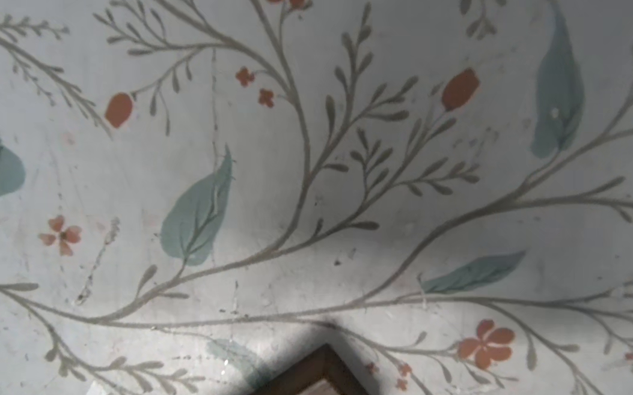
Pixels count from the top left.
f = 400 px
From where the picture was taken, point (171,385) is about 0.123 m away.
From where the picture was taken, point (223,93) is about 0.105 m away.
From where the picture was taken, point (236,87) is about 0.105 m away.
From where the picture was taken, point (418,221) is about 0.108 m away.
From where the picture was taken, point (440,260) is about 0.110 m away.
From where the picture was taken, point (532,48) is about 0.099 m away.
